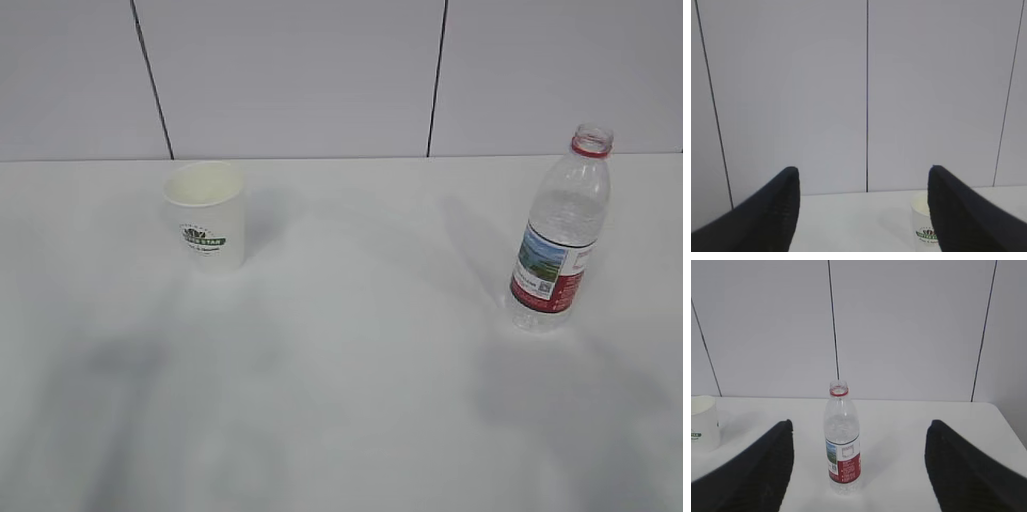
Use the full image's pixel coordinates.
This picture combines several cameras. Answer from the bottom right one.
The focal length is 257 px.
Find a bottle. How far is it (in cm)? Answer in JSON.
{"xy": [842, 438], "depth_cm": 43.9}
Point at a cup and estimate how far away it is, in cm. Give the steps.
Location: (703, 422)
Edge pixels: (706, 395), (706, 451)
Apparent size = 451 - 395 = 56 px
Actual size ≈ 13.1 cm
Distance = focal length · actual size / apparent size = 257 · 13.1 / 56 = 60.1 cm
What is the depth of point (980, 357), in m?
0.715
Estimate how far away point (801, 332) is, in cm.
72.4
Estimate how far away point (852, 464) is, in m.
0.465
